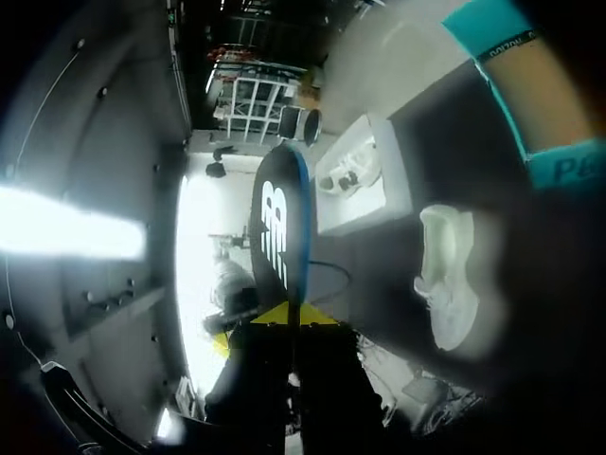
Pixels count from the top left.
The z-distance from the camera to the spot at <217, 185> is 4.50 m.
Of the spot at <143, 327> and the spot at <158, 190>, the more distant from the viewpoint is the spot at <158, 190>.
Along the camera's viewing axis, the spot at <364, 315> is 0.61 m out.
